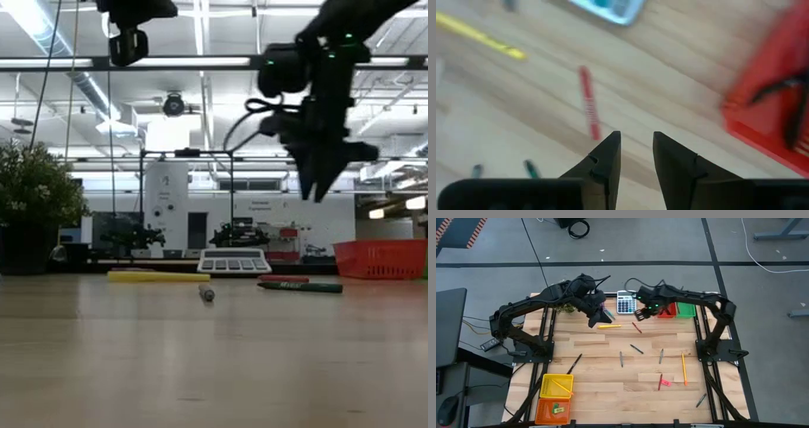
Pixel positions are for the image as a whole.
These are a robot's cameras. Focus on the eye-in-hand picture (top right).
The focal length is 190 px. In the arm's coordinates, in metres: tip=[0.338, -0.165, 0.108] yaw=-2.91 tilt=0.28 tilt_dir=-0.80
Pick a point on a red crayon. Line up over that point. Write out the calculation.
Red crayon: pixel (589, 111)
Going straight down, the gripper lands at: (644, 111)
Error right in the picture ≈ -0.065 m
Error up in the picture ≈ -0.001 m
Picture right, in the arm's axes = (cos(yaw), sin(yaw)) = (cos(-2.91), sin(-2.91)) = (-0.973, -0.230)
Picture up, in the arm's axes = (-sin(yaw), cos(yaw)) = (0.230, -0.973)
Move = error right * picture right + error up * picture up = -0.065 * (-0.973, -0.230) + (-0.001) * (0.230, -0.973) = (0.063, 0.016) m
Target = tip + move = (0.338, -0.165) + (0.063, 0.016) = (0.401, -0.149) m
Length of the move = sqrt(0.063^2 + 0.016^2) = 0.065 m
Lined up before moving (within 0.02 m)? 0.065 >= 0.02, so no
